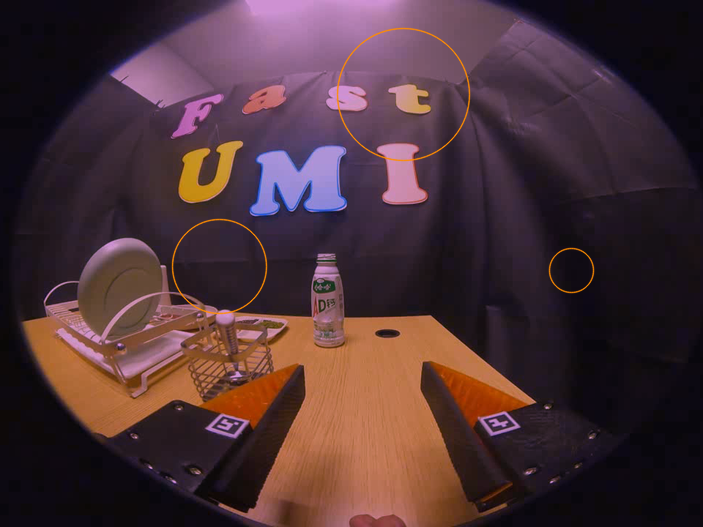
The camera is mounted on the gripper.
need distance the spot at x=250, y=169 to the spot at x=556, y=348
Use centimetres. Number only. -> 118.5
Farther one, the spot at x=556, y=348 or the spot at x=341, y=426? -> spot at x=556, y=348
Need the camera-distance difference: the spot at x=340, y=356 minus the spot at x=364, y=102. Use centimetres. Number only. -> -41.8
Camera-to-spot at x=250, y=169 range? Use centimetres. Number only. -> 77.4
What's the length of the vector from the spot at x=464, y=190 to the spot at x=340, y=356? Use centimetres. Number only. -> 73.6
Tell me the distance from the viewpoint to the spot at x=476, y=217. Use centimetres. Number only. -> 73.1
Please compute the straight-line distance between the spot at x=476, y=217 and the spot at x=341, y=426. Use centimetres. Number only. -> 79.2
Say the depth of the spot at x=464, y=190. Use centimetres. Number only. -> 74.7
